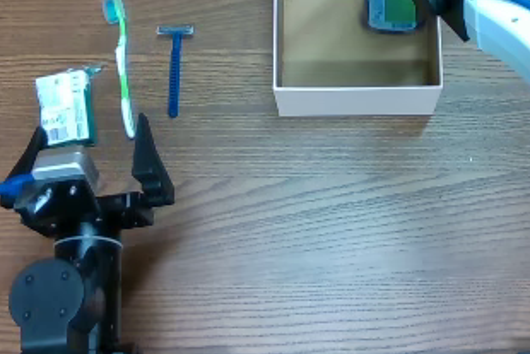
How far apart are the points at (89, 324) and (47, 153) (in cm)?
20.0
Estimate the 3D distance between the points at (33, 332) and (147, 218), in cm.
16.6
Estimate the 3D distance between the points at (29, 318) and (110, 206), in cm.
12.6
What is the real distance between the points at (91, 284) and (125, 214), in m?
0.10
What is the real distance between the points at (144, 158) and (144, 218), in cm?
5.9
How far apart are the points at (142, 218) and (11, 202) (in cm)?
11.8
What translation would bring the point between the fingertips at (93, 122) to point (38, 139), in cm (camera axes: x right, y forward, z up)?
-4.7, -1.5, -1.5
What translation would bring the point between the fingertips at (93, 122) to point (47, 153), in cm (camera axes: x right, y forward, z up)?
-4.5, 0.1, -3.0
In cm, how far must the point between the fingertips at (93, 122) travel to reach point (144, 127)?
5.7
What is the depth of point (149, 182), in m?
0.71
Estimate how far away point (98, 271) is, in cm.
66.7
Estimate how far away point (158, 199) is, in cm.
73.5
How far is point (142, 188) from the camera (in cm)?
70.6
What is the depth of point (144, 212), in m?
0.71
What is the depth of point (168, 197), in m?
0.73
